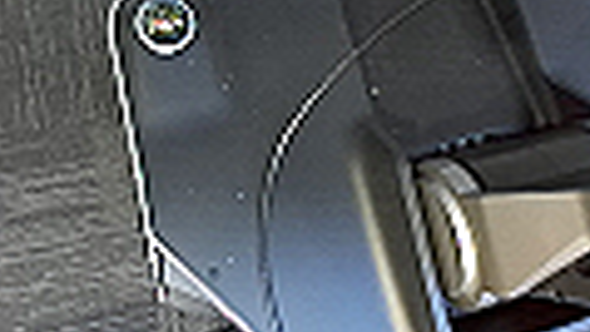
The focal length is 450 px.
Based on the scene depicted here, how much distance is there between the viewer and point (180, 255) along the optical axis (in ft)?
1.260

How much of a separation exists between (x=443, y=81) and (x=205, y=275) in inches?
12.29

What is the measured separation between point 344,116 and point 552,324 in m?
0.259

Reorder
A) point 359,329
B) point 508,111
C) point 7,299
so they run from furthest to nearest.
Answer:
point 7,299
point 508,111
point 359,329

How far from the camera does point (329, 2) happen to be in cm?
44.4

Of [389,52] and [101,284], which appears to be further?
[101,284]

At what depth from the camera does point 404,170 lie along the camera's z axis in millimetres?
379

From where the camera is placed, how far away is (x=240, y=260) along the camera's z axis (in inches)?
15.34

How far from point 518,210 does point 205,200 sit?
0.247m

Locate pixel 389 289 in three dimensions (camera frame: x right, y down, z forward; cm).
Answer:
(8.2, 10.8, 38.9)

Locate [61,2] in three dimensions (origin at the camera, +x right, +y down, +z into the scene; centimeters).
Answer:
(-34.3, -24.2, 64.7)

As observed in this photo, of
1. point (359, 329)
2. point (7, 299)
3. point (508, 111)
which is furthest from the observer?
point (7, 299)

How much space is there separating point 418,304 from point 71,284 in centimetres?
49.8

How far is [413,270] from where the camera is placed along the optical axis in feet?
1.245

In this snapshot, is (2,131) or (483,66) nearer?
(483,66)

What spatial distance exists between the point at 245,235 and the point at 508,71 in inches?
13.14

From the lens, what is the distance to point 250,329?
378mm

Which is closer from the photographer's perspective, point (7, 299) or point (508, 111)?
point (508, 111)

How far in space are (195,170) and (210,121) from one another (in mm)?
48

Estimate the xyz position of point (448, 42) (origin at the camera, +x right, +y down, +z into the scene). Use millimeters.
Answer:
(169, -136, 487)

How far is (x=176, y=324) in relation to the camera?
659 mm

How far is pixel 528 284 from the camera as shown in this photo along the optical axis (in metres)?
0.294

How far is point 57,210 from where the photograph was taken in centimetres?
63.4
